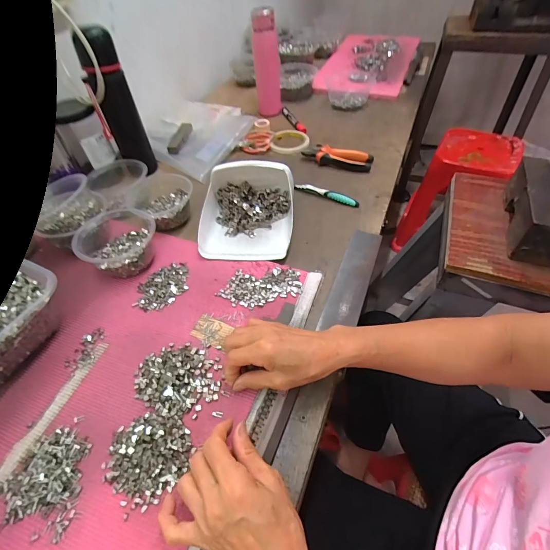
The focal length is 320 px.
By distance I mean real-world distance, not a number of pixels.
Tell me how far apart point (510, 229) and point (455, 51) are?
111.8cm

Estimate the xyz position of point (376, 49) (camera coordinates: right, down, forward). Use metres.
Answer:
(0.367, -0.817, 1.154)

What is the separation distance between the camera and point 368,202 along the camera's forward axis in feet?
1.98

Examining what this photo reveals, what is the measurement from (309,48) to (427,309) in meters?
0.90

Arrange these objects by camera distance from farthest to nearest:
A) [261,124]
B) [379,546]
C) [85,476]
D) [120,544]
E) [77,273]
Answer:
[261,124]
[77,273]
[379,546]
[85,476]
[120,544]

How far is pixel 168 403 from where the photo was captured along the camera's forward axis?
361 mm

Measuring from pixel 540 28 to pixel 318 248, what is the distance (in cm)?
135.6

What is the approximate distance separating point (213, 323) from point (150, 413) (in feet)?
0.42

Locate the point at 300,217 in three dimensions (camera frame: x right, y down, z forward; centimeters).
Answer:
(4.5, -10.2, 57.1)

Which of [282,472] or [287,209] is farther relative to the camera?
[287,209]

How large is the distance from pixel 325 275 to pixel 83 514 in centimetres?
39.3

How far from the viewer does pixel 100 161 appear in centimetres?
63.9

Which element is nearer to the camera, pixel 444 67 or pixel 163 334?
pixel 163 334

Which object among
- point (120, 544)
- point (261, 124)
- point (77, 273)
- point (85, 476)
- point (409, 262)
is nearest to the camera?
point (120, 544)

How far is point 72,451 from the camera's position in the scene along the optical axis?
336 mm

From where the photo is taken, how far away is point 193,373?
38.4 cm

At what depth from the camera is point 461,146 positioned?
1210mm

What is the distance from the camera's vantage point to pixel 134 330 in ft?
1.42

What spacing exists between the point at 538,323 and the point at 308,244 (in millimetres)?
314

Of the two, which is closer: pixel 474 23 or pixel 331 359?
pixel 331 359

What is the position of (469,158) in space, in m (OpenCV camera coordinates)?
(0.699, -0.419, 1.150)

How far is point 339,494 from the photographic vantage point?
0.48 meters

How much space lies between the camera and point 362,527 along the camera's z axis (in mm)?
413
